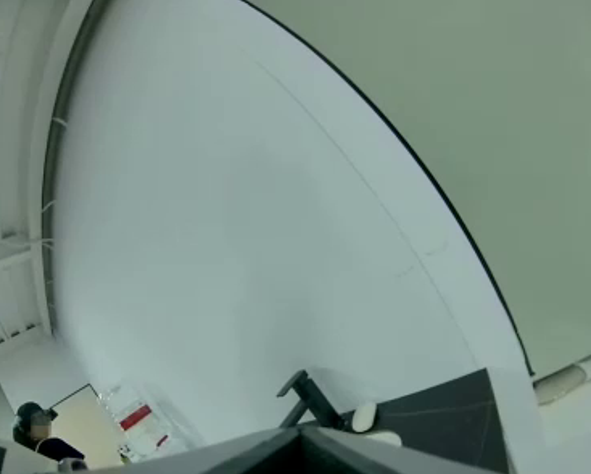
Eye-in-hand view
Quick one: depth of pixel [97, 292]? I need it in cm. about 117.4 cm
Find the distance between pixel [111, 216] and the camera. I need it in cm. about 92.4 cm
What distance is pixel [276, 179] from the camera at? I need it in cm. about 53.6 cm
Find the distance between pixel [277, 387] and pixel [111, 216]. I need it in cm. about 96.1 cm
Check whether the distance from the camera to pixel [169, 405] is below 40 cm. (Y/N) N
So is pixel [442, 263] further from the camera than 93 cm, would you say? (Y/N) N
